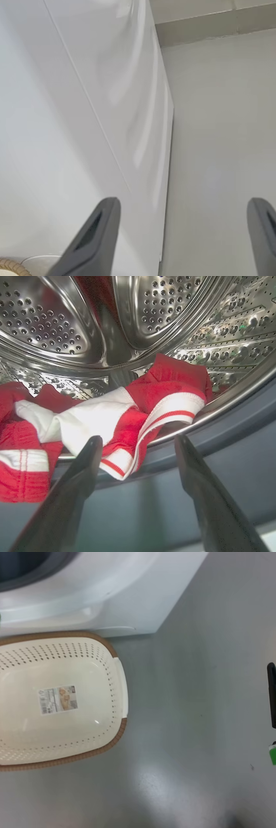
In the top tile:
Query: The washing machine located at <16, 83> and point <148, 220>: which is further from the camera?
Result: point <148, 220>
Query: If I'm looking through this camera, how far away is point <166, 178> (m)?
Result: 0.53 m
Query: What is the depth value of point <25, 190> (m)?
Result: 0.28 m
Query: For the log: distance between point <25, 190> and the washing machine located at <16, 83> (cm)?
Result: 11 cm
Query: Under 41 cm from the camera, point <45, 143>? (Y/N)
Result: Y
